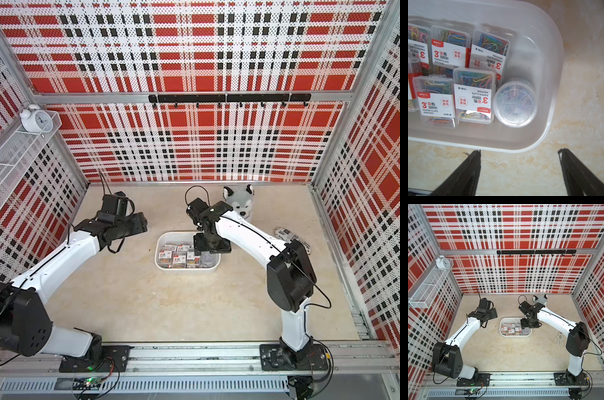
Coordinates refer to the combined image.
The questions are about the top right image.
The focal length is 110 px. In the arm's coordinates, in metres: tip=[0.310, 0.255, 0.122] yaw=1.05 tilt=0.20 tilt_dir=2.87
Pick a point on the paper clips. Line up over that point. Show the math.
Paper clips: at (474, 95)
Spot straight below the gripper: (522, 122)
Error right in the picture ≈ -0.065 m
Error up in the picture ≈ 0.037 m
Picture right, in the arm's axes = (cos(yaw), sin(yaw)) = (cos(1.05), sin(1.05)) = (0.498, 0.867)
Picture up, in the arm's axes = (-sin(yaw), cos(yaw)) = (-0.867, 0.498)
Move = error right * picture right + error up * picture up = -0.065 * (0.498, 0.867) + 0.037 * (-0.867, 0.498) = (-0.064, -0.038) m
Target = tip + move = (0.310, 0.255) + (-0.064, -0.038) = (0.246, 0.217) m
Length of the move = sqrt((-0.064)^2 + (-0.038)^2) = 0.074 m
Lined up before the move (within 0.02 m)? 0.074 >= 0.02, so no
